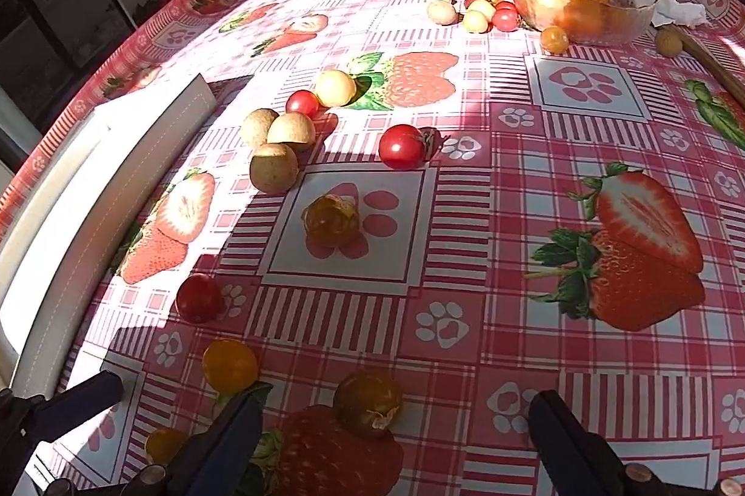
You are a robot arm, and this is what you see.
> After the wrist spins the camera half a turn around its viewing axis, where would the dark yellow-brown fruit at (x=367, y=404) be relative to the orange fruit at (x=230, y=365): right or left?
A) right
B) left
B)
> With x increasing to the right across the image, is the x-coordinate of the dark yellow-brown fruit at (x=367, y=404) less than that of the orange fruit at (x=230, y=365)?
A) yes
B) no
B)
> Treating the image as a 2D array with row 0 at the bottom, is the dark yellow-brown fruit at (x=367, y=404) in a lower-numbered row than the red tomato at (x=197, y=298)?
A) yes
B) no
A)
